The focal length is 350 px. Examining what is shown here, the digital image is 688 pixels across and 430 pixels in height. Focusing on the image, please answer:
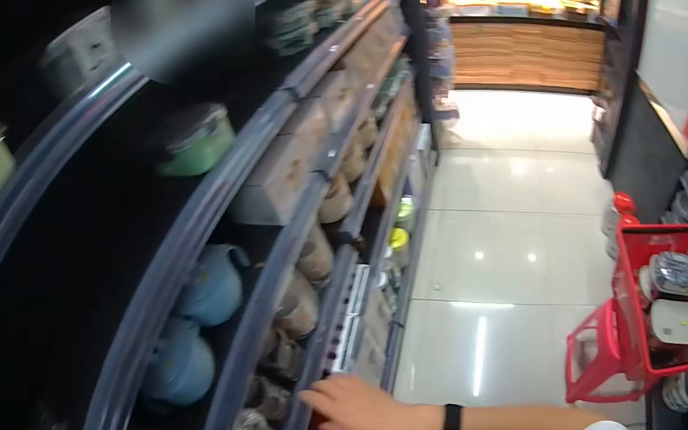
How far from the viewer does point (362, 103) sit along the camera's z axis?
117.7cm

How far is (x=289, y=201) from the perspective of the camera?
0.788 metres

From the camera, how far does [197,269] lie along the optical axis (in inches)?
24.99

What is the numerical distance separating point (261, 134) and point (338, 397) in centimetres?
47.4

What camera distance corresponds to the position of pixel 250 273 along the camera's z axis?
28.39 inches

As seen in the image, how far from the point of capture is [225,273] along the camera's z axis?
64.3cm

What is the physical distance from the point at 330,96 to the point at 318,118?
0.331ft

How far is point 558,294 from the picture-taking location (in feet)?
5.382

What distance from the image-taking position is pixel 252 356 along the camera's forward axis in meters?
0.627

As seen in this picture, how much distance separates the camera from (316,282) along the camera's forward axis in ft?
3.283

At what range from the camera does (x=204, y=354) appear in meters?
0.569

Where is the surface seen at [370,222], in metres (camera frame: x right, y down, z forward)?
(0.107, 0.032, 1.427)

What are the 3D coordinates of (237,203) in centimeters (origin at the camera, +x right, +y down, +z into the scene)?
(-23.6, -2.6, 74.7)

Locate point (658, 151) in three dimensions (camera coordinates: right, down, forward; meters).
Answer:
(1.448, -0.329, 1.135)
